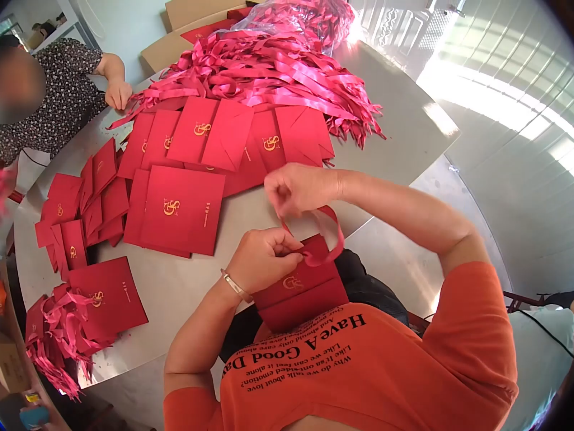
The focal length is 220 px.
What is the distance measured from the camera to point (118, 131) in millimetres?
425

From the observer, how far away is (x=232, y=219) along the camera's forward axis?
0.381 metres

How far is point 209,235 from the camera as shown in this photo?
35.4 centimetres

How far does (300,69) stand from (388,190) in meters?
0.317

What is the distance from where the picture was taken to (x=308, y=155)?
397mm

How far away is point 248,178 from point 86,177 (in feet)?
1.237

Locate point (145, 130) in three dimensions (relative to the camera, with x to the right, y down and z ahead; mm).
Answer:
(-276, -170, 348)

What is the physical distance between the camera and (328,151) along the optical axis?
414mm

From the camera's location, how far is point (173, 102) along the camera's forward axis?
39.8 cm

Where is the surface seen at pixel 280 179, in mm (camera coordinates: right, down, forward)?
(-10, -50, 311)

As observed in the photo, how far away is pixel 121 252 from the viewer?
1.149 feet

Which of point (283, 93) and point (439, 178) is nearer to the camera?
point (283, 93)

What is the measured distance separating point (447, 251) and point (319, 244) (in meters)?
0.188

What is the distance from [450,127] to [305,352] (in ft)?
2.252

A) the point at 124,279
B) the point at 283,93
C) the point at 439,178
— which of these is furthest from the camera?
the point at 439,178

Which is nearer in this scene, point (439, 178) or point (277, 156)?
point (277, 156)

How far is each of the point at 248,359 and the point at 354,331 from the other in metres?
0.136

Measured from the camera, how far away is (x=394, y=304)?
1.314 feet

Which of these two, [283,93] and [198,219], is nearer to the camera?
[198,219]

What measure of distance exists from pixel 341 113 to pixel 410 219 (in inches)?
11.34

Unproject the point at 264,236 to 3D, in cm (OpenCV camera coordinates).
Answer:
(-2.8, 2.5, 27.1)

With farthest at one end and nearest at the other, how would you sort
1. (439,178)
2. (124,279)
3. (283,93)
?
(439,178) → (283,93) → (124,279)

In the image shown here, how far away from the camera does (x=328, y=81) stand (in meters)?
0.407
